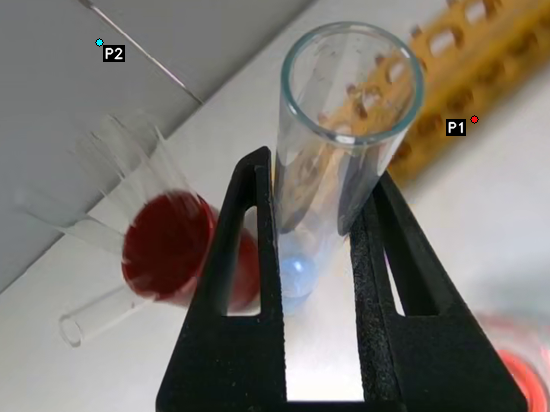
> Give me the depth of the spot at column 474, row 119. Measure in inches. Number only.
14.3
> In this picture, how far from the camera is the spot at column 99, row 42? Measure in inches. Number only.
16.2
